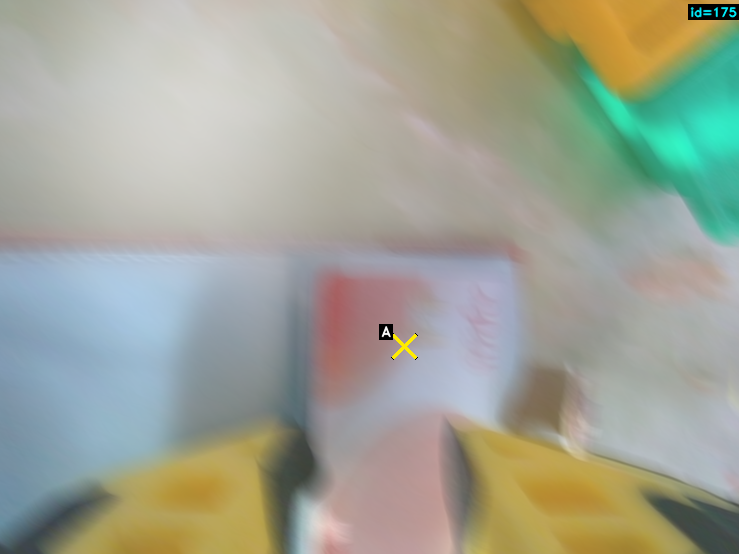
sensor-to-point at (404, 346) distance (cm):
10
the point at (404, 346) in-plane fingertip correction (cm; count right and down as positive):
[+1, -1]
